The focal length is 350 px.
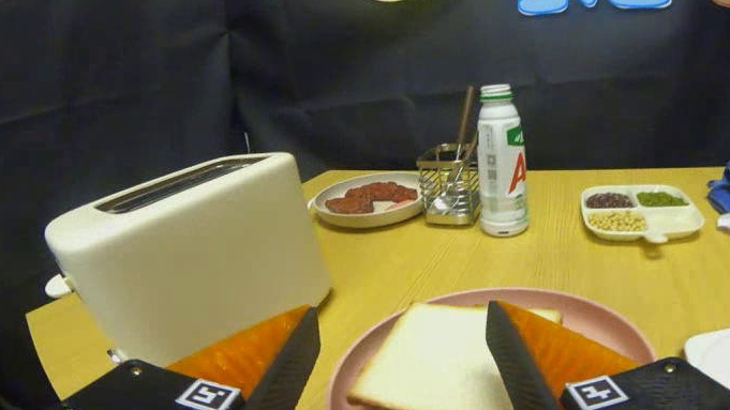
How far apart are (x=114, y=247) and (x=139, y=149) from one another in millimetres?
824

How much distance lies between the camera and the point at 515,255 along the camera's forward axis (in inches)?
14.66

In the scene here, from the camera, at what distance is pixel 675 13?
0.383 meters

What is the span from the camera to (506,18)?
1.965 feet

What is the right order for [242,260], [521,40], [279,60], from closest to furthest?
[242,260] → [521,40] → [279,60]

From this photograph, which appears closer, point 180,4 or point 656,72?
point 656,72

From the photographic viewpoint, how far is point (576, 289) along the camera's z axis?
28.3 centimetres

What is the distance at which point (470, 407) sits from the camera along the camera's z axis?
15.1cm

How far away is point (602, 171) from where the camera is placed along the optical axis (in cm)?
52.4

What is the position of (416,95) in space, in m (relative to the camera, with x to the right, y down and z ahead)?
(0.116, -0.291, 0.775)

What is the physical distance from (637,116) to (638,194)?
29.2 cm

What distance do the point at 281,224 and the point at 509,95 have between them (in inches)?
11.75

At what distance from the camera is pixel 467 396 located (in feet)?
0.521

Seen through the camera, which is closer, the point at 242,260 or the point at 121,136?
the point at 242,260

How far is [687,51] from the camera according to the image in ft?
1.337

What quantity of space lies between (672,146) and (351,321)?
71.4 cm

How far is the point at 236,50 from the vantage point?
1.007 meters

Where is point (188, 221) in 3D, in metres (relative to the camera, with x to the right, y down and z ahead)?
(-0.118, 0.015, 0.214)

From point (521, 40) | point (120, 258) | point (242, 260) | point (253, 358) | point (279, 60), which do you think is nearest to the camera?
point (253, 358)

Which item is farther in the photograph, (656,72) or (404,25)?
(404,25)

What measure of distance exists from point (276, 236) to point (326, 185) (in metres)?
0.502

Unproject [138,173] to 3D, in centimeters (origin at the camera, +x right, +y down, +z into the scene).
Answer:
(-62.5, -7.8, 81.7)

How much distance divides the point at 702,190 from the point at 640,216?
190mm
